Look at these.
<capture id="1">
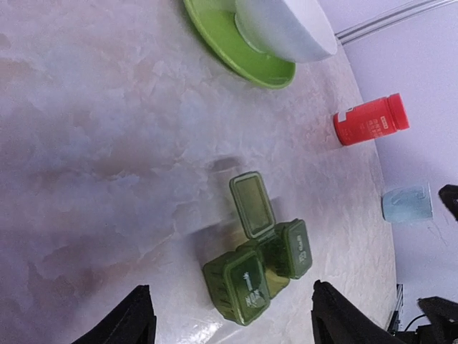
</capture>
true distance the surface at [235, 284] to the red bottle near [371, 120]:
0.290 meters
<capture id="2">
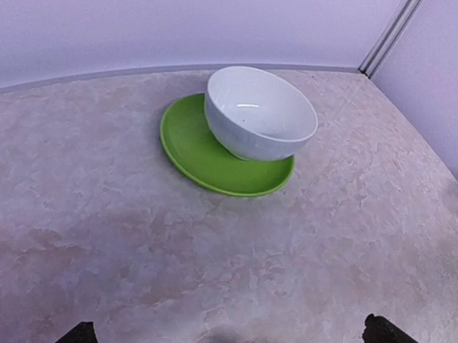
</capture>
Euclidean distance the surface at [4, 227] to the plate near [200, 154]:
0.203 meters
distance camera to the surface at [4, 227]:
0.210 meters
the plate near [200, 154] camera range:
0.323 meters
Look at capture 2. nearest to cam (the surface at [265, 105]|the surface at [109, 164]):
the surface at [109, 164]
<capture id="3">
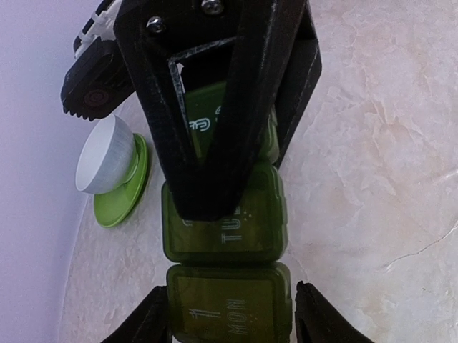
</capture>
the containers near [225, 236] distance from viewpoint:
0.072 meters
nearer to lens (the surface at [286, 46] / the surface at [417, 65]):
the surface at [286, 46]
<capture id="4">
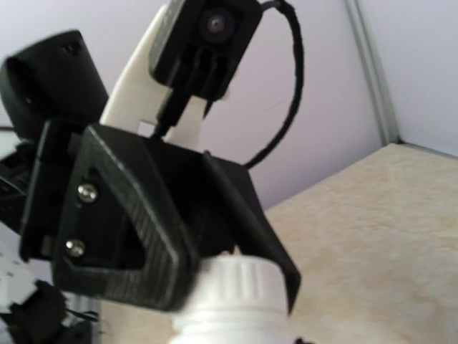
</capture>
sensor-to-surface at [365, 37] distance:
0.744 meters
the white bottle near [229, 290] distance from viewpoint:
0.081 meters
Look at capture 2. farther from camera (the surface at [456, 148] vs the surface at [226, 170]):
the surface at [456, 148]
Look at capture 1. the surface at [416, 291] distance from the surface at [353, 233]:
0.501 meters
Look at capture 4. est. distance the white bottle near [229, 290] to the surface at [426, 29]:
0.691 meters
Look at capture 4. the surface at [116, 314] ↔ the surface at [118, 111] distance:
0.530 meters
